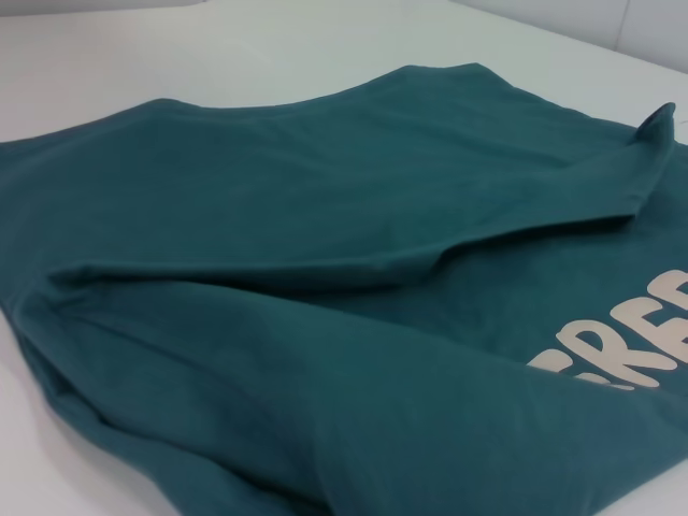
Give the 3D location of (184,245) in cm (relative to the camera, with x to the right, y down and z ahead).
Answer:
(-8.2, -0.9, 35.1)

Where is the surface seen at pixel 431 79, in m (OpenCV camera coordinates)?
(0.092, -0.178, 0.638)

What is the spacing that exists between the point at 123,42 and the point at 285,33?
18.6 cm

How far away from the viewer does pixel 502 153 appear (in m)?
0.49

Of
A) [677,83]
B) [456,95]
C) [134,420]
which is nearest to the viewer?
[134,420]

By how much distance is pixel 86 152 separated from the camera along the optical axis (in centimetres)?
43.8

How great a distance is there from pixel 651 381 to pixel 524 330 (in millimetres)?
57

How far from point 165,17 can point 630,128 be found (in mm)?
538

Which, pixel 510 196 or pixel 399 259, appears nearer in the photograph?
pixel 399 259

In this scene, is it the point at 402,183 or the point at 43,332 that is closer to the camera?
the point at 43,332

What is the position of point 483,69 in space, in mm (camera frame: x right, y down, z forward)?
(153, -203, 691)

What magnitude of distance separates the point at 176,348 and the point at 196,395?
0.03 m

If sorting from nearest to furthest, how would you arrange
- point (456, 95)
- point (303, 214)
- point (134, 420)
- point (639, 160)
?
point (134, 420)
point (303, 214)
point (639, 160)
point (456, 95)

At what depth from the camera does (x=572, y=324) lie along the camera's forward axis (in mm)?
315

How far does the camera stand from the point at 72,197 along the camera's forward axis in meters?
0.39

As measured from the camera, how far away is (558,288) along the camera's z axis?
340mm

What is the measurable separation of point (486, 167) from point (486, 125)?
0.09 meters

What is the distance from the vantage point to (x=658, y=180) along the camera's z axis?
45.7 centimetres

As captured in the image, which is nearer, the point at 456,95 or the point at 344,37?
the point at 456,95

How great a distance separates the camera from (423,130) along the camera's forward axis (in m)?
0.52

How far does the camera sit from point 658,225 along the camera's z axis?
1.345ft

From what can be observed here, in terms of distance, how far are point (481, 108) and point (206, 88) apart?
0.24 metres

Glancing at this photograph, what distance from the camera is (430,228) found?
0.39 m
